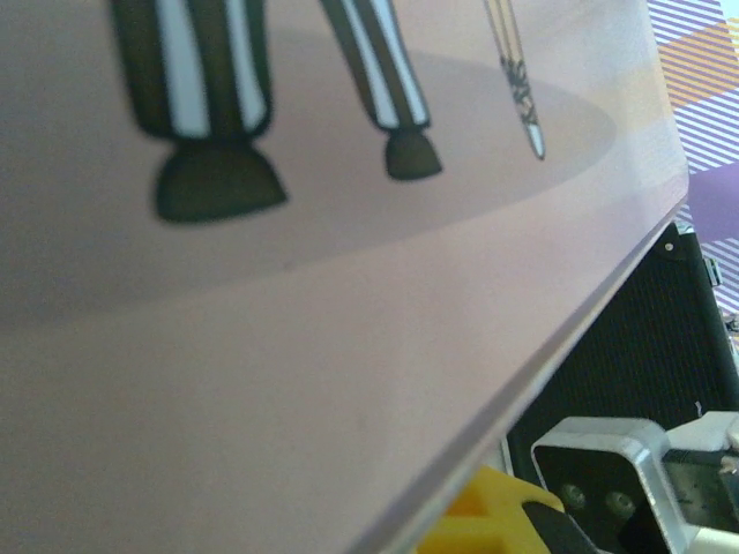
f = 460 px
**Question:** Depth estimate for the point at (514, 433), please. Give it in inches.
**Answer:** 18.1

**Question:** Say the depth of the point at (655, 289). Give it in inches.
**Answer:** 15.9

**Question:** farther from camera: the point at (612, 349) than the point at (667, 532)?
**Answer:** Yes

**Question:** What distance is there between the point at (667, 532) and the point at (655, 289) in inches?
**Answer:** 12.6

